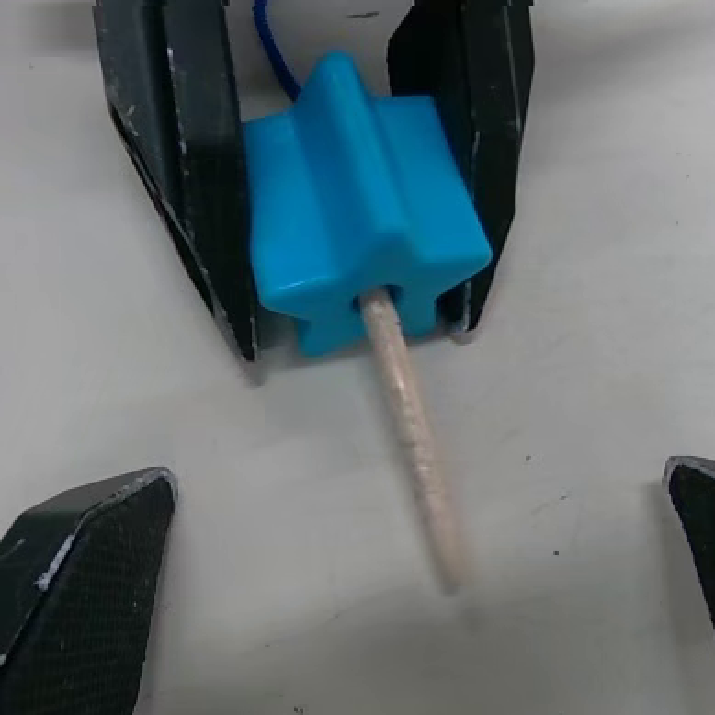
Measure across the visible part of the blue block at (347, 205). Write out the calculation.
True span ≈ 3.1 cm
Edges: (252, 243), (454, 164)
Span in pixels = √((454 − 252)² + (243 − 164)²) = 217 px
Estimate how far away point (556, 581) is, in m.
0.106
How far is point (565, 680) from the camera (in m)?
0.101
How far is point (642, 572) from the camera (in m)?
0.108
